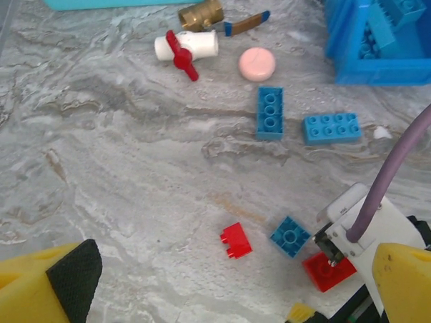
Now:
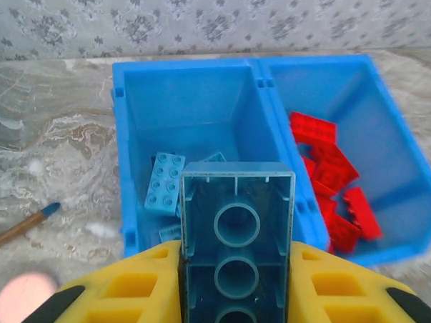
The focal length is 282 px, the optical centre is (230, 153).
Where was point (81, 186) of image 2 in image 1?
[281, 7]
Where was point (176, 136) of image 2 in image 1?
out of view
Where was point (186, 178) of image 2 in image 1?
moved
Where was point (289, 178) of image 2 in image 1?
moved
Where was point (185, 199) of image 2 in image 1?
moved
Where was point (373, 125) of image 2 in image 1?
out of view
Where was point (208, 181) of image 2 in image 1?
moved
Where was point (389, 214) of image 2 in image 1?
out of view
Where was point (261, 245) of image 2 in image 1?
moved
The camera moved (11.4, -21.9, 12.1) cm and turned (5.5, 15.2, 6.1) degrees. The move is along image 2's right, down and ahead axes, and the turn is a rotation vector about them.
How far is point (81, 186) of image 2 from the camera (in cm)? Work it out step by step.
In image 1: (281, 7)
Lens distortion: small
Corrected for the turn = (281, 7) rotated by (-5.5, -15.2, -6.1) degrees = (191, 40)
Shift in y = 40 - 186 = -146 px
Pixels from centre = 40 - 153 = -113 px
Depth = (focal length × move down - pixels from centre × move ahead) / shift = (282 × (-21.9) - (-113) × 12.1) / (-146) = (-6175.8 - (-1367.3)) / (-146) = -4808.5 / (-146) = 32.9 cm
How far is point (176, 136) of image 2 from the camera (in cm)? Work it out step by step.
In image 1: out of view, so can't triangulate
Depth by eye ≈ 37.2 cm
